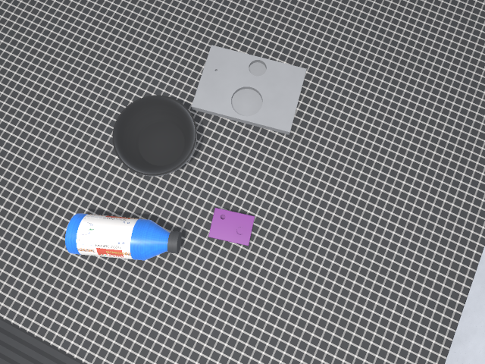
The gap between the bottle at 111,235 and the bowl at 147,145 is 6 cm.
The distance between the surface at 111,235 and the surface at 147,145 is 15 cm.
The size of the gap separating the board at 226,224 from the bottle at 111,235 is 4 cm.
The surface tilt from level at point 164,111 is 53 deg.
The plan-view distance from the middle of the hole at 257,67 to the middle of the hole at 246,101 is 6 cm.
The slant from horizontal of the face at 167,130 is 0 deg.
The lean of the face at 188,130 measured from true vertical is 38 deg.
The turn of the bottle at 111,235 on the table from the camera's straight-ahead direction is 84 deg.
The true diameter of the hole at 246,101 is 5 cm.
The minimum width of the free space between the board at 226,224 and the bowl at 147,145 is 8 cm.
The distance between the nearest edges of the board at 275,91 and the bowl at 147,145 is 2 cm.
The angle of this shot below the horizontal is 79 deg.
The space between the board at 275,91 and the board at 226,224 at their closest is 14 cm.
